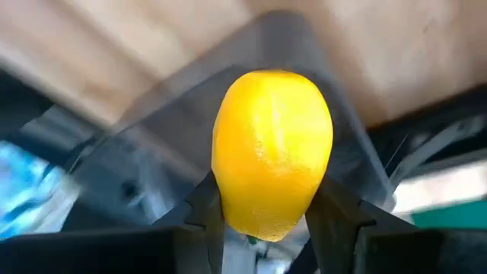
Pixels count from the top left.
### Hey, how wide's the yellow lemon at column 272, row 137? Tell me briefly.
Width-wise, the yellow lemon at column 272, row 137 comes in at 0.040 m.

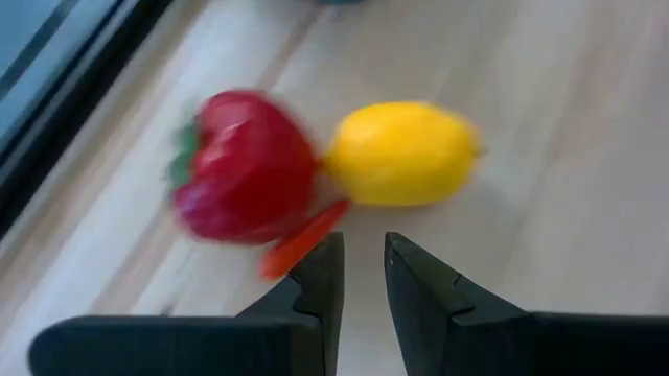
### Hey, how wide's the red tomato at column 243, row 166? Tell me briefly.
Width-wise, the red tomato at column 243, row 166 comes in at 0.050 m.

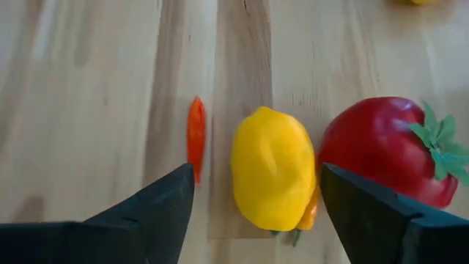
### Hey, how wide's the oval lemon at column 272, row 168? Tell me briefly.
Width-wise, the oval lemon at column 272, row 168 comes in at 0.044 m.

